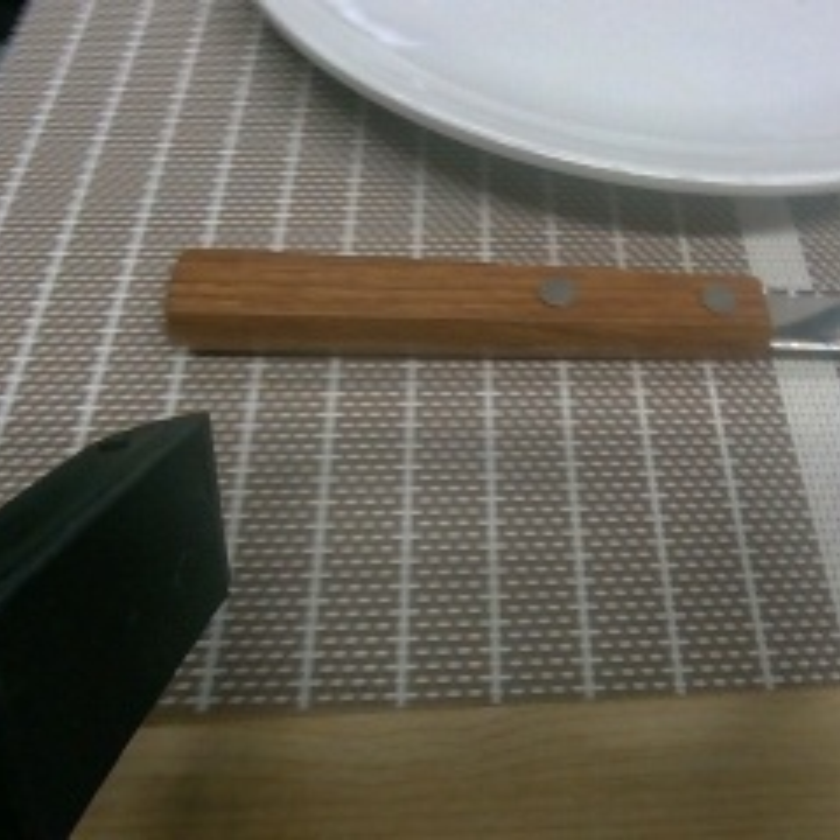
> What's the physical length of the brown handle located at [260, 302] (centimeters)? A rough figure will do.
10
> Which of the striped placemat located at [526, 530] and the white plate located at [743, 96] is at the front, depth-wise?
striped placemat
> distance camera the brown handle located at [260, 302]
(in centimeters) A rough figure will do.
12
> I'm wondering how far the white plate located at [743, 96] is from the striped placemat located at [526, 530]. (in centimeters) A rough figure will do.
11
